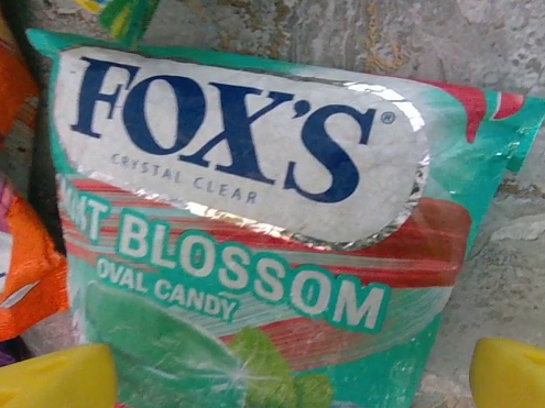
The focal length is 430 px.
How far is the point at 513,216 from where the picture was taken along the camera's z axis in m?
0.093

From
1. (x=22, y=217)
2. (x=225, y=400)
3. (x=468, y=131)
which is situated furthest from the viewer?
(x=22, y=217)

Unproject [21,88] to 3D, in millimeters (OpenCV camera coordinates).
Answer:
(-89, -41, 154)

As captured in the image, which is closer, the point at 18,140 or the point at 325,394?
the point at 325,394

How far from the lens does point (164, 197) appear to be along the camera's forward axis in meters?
0.094

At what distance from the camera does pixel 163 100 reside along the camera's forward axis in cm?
9.6

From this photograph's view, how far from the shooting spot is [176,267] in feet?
0.315

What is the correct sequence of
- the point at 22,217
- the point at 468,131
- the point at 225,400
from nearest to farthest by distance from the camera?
the point at 468,131, the point at 225,400, the point at 22,217

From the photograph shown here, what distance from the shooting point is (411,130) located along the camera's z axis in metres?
0.079

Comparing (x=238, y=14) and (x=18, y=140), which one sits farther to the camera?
(x=18, y=140)

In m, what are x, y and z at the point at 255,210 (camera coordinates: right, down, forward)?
(-0.003, 0.001, 0.088)

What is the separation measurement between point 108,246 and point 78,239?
0.014 metres

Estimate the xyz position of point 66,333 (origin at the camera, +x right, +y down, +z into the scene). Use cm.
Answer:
(-9.5, 6.0, 20.1)

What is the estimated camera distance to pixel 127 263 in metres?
0.100

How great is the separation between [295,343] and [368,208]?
0.109ft

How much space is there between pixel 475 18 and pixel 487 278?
5.8cm

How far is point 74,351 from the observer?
3.40 inches

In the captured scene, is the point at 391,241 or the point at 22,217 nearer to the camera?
the point at 391,241

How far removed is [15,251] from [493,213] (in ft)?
0.505

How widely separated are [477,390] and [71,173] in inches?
4.27

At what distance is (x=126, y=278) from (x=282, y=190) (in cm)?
4.4

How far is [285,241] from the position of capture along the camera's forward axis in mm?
87

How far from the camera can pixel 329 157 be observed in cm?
8.3
